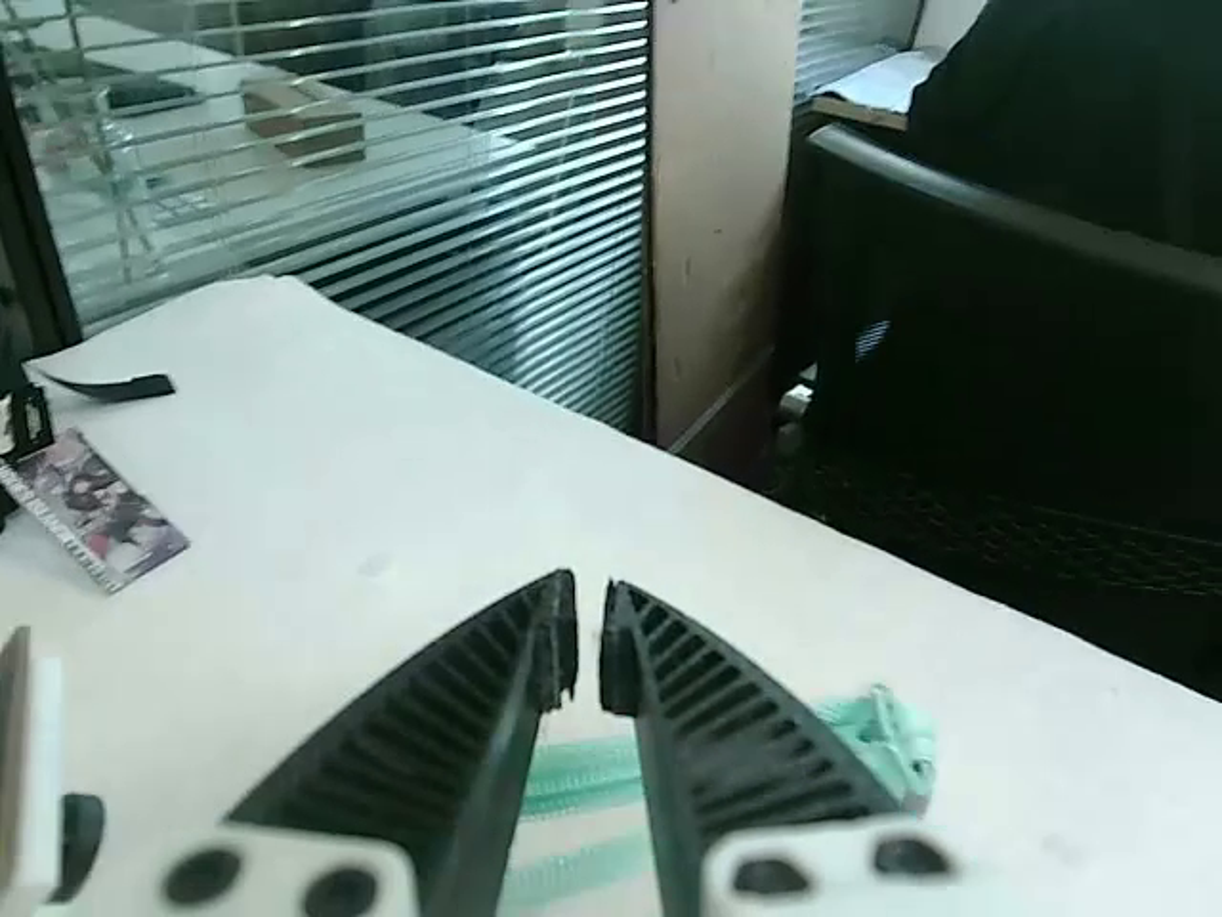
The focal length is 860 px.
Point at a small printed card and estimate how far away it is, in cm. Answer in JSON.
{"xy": [96, 524], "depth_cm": 45.3}
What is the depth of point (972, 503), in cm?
71.8
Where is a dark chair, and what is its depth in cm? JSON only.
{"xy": [1032, 384], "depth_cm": 60.8}
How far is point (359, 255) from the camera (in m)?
0.921
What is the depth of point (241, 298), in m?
0.650
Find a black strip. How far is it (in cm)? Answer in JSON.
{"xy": [115, 388], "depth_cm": 55.6}
